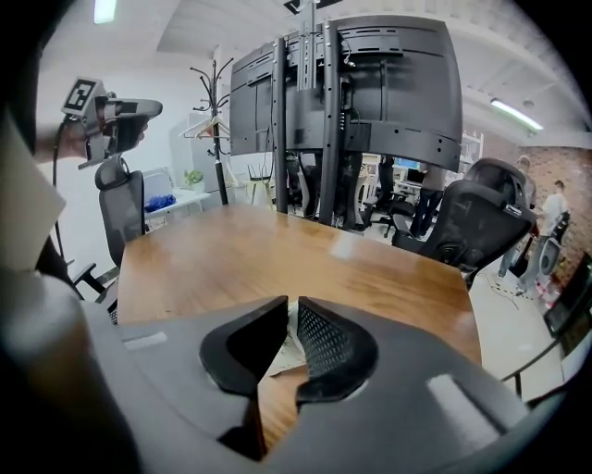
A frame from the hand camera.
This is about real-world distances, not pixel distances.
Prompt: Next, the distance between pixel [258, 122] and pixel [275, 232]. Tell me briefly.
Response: Roughly 62 cm.

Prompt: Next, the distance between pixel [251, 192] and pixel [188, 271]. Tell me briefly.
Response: Roughly 191 cm.

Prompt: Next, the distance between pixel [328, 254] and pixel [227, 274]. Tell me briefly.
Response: Roughly 24 cm.

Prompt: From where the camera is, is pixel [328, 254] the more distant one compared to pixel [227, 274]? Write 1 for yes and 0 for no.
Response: 1

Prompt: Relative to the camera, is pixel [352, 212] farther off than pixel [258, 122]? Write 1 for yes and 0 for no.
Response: 1

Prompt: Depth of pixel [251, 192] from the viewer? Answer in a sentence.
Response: That's 200 cm.

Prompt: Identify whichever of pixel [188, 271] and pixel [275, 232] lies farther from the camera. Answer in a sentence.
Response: Pixel [275, 232] is further away.

